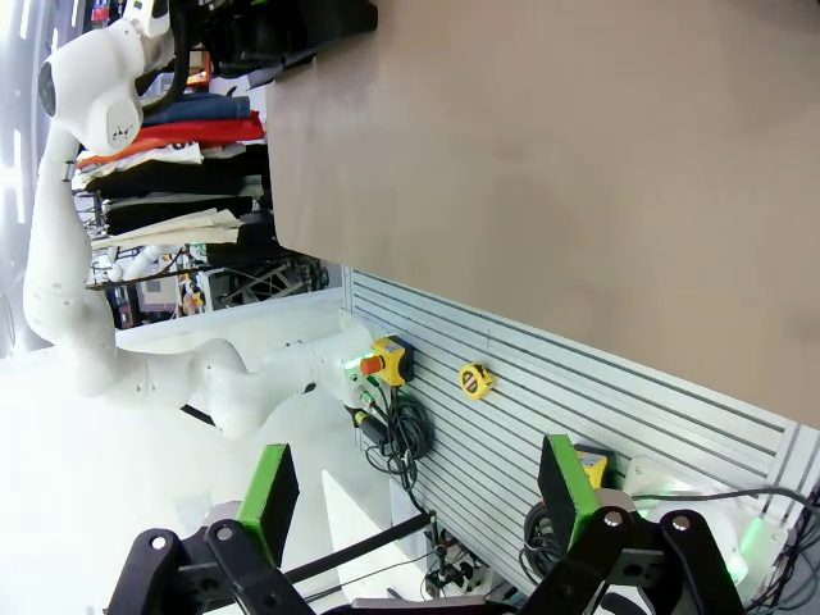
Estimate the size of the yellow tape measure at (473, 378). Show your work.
Physical size: about 5.7 cm
Edges: (465, 367), (485, 394)
Size in pixels = sqrt((485 - 465)^2 + (394 - 367)^2) = 34 px
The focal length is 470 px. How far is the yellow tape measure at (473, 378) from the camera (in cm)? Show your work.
Distance from the camera = focal length * physical size / size in pixels = 470 * 5.7 / 34 = 78.8 cm
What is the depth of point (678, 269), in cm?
33.1
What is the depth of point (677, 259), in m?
0.33
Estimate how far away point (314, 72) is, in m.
0.77
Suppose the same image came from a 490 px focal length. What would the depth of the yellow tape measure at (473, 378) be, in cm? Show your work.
Distance from the camera = focal length * physical size / size in pixels = 490 * 5.7 / 34 = 82.1 cm
